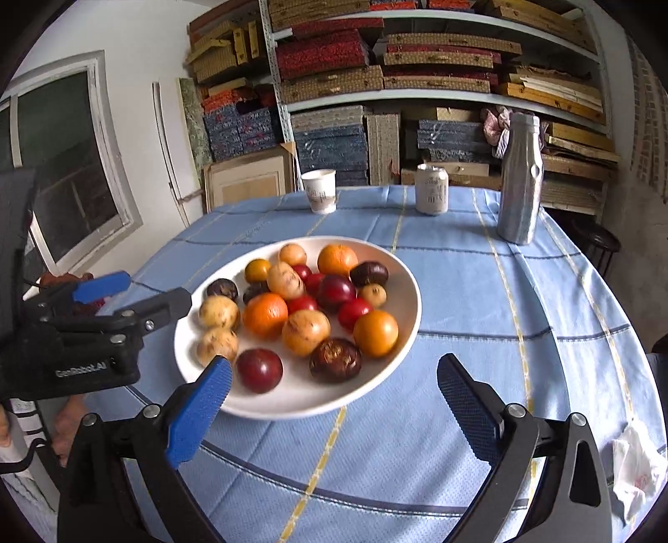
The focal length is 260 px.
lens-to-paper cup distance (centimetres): 49.8
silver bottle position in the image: 520,180
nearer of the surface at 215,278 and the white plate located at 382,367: white plate located at 382,367
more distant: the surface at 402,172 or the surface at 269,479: surface at 402,172
